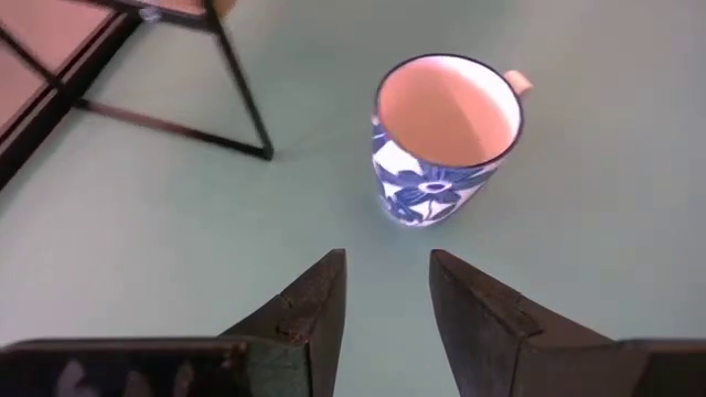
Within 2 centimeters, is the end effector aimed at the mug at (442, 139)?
No.
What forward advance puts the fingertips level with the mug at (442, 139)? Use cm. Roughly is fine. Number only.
14
